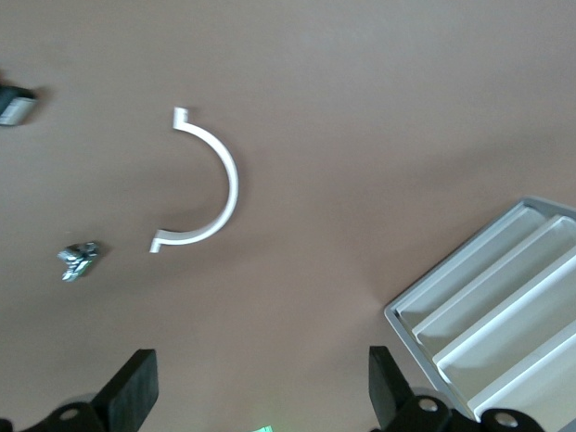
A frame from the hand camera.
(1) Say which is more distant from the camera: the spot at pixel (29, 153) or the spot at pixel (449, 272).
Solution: The spot at pixel (449, 272)
